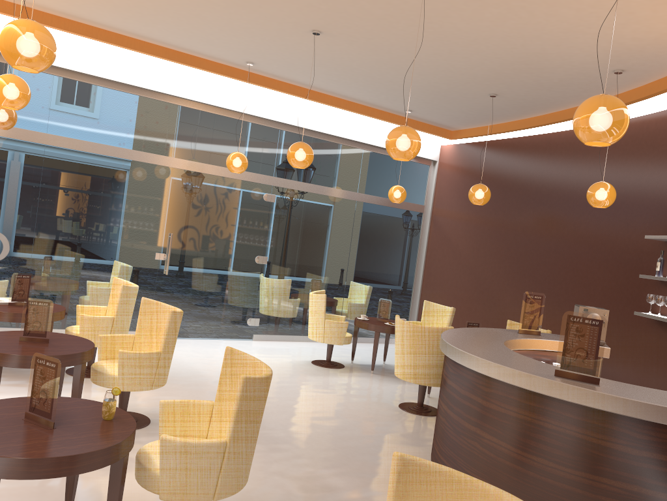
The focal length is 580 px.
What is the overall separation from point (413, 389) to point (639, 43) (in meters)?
4.62

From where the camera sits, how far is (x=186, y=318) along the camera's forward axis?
8.66 metres

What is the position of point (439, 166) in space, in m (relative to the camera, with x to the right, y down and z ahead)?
(1.99, -1.59, 10.87)

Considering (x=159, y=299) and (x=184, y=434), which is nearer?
(x=184, y=434)

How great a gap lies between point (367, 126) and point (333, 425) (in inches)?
232

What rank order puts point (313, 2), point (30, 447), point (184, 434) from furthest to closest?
1. point (313, 2)
2. point (184, 434)
3. point (30, 447)

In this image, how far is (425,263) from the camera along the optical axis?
10.9 metres

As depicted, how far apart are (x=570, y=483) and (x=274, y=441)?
8.00 feet

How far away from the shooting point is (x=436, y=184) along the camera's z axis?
428 inches

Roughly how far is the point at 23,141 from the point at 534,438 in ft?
22.6

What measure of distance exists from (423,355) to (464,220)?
4.54 metres

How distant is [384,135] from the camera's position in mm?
10183

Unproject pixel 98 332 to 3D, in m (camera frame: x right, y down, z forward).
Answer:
(-2.41, 0.84, 5.93)

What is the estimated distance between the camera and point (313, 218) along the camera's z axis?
9.67 meters

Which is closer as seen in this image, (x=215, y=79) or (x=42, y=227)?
(x=42, y=227)

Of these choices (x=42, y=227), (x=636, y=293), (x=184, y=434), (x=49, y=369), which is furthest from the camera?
(x=42, y=227)

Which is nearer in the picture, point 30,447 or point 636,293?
point 30,447

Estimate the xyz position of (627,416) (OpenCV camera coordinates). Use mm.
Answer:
(1660, 936, 3261)

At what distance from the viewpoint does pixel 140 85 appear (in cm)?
795

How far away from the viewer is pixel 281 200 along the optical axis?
9326mm

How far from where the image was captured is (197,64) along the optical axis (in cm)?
789

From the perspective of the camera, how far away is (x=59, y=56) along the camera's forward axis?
7391 millimetres

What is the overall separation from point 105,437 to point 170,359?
2.15m
